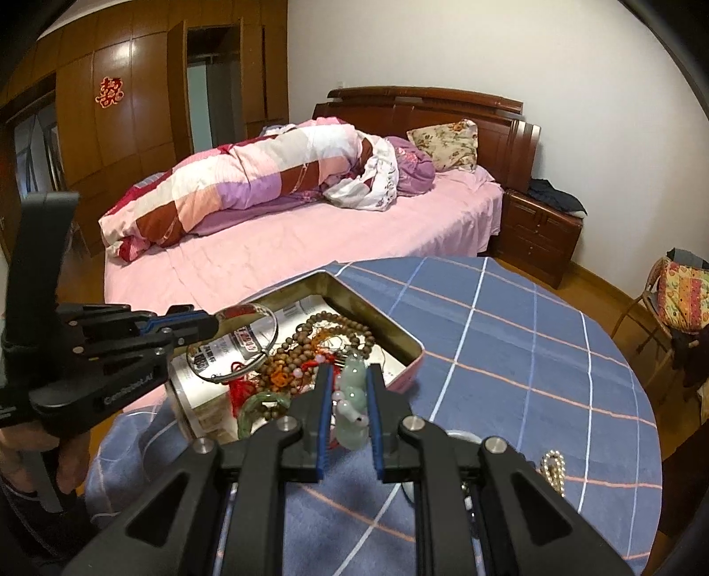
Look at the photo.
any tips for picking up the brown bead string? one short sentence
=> lift it slowly so it doesn't snag on the other pieces.
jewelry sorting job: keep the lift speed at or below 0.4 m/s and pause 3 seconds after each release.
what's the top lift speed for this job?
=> the top lift speed is 0.4 m/s.
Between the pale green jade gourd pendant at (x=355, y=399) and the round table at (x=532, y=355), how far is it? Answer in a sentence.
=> The round table at (x=532, y=355) and the pale green jade gourd pendant at (x=355, y=399) are 26.4 cm apart.
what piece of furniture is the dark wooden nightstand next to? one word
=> bed
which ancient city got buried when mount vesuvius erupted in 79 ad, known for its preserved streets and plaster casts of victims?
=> pompeii, in italy
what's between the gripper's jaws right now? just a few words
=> a pale green, jade-like piece
